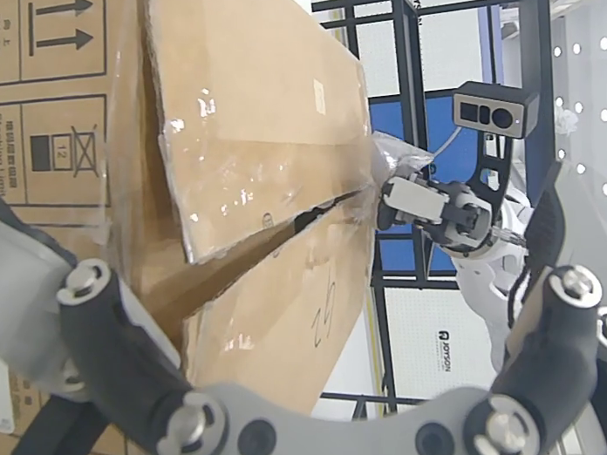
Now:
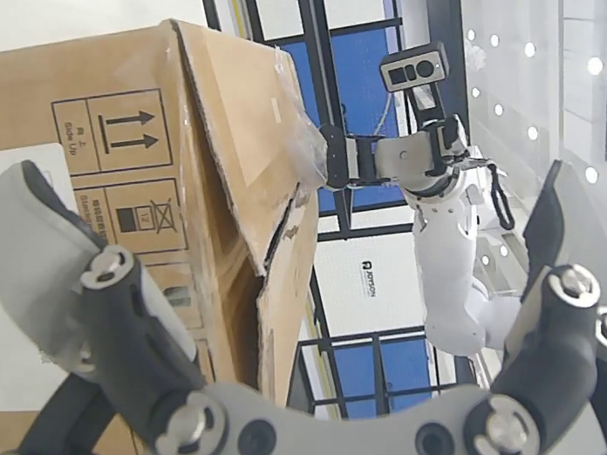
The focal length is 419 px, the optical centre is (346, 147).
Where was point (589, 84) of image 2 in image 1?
out of view
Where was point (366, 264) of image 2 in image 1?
[443, 334]
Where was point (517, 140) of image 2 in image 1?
out of view
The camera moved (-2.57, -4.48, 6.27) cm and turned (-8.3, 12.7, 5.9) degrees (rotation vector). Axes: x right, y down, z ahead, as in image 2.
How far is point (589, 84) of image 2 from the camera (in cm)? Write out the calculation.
Same point in image 1: out of view, so can't triangulate
Estimated depth ≈ 480.0 cm
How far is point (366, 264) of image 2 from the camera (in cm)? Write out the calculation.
Same point in image 1: (443, 334)
Lens distortion: small
Corrected for the turn = (443, 334) rotated by (8.3, -12.7, -5.9) degrees = (360, 256)
Shift in y = 256 - 264 = -8 px, too small to triangulate
Estimated depth ≈ 356.8 cm
